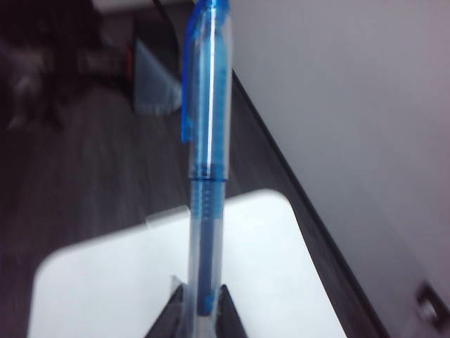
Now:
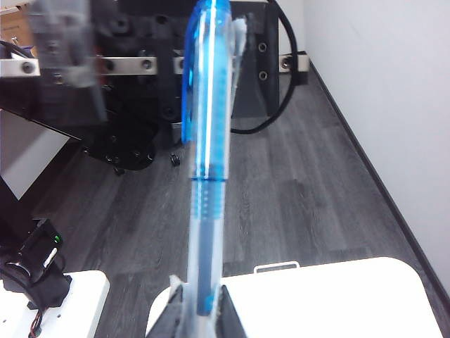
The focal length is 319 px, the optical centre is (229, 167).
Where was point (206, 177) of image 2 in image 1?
moved
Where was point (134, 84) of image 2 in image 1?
moved
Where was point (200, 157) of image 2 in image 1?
moved
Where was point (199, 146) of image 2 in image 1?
moved
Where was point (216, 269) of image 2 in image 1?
moved
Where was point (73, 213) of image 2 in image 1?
out of view
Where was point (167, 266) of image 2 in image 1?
[62, 240]
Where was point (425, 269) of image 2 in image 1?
[305, 202]
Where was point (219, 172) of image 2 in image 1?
moved
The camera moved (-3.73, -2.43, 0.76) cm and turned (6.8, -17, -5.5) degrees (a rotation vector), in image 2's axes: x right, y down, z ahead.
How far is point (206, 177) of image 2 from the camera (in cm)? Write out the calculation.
Match in image 1: it moved, so can't triangulate
Estimated depth ≈ 9.8 cm
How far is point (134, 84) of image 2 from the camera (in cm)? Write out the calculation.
Match in image 1: it moved, so can't triangulate
Estimated depth ≈ 18.9 cm
